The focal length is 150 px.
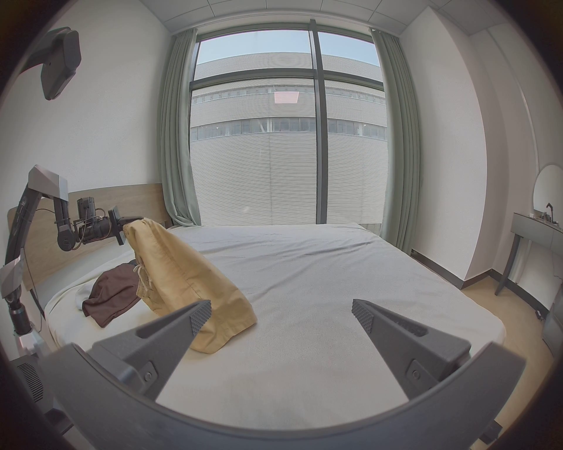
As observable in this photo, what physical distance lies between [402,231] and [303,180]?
1190 mm

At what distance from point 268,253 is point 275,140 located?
1.154 m

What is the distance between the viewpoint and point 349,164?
4.532 feet

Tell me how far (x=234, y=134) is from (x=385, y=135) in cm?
159.8

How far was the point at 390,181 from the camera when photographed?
1.292 meters

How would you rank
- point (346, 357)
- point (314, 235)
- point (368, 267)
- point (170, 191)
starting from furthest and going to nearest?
point (170, 191)
point (314, 235)
point (368, 267)
point (346, 357)

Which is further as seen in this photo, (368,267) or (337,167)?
(337,167)

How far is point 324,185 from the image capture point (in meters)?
1.406

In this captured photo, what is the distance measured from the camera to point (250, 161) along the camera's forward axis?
1451 mm

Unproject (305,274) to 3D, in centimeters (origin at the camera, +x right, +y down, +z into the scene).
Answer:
(10.7, 21.7, 64.6)

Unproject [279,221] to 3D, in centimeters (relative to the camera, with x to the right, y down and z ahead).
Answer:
(-2.4, -4.7, 161.8)

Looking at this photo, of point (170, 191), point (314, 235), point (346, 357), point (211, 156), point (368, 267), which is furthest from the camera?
point (211, 156)

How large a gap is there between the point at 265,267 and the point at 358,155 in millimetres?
1401

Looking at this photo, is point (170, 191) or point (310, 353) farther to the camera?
point (170, 191)

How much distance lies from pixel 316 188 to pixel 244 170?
0.762 m

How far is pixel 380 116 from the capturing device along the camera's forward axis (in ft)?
4.055

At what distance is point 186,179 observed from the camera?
132.4cm

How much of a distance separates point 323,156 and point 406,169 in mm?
888

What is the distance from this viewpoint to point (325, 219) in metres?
1.492

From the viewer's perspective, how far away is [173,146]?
1.196 metres

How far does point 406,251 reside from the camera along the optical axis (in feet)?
4.514

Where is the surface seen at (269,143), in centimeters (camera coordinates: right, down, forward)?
(-11.7, -82.2, 141.3)
